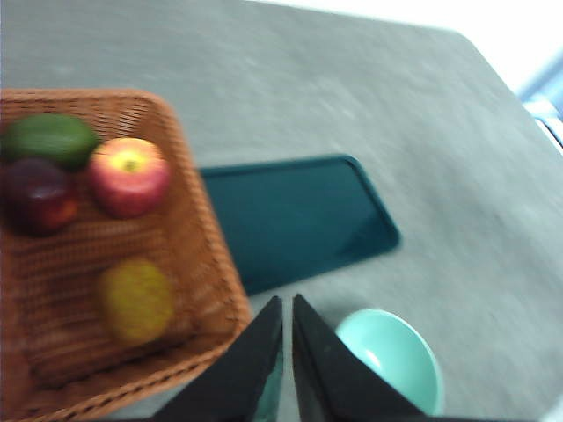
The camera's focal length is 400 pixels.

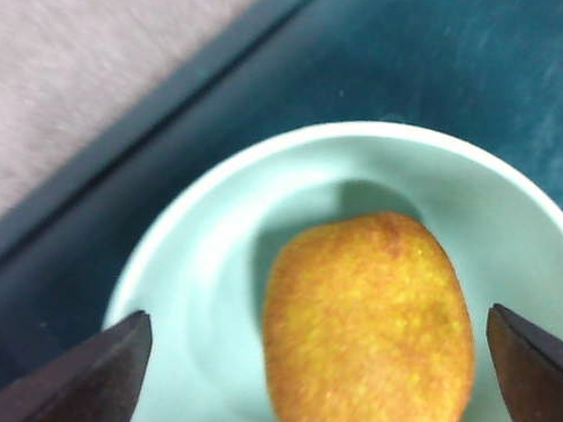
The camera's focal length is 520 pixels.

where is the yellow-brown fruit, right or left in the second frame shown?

right

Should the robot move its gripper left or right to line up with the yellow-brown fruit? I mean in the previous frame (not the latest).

left

